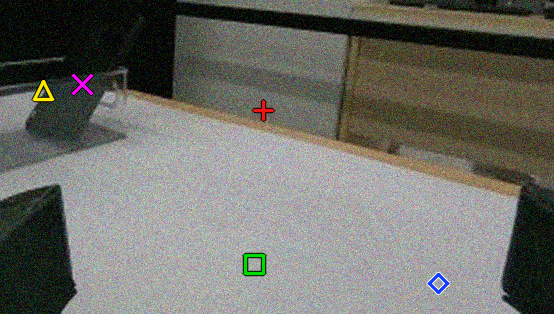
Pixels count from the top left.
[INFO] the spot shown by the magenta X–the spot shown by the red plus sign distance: 1.4 meters
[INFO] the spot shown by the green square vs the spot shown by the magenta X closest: the spot shown by the green square
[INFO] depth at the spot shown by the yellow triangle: 0.4 meters
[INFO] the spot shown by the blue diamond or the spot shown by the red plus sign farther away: the spot shown by the red plus sign
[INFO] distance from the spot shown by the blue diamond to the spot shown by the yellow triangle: 0.4 meters
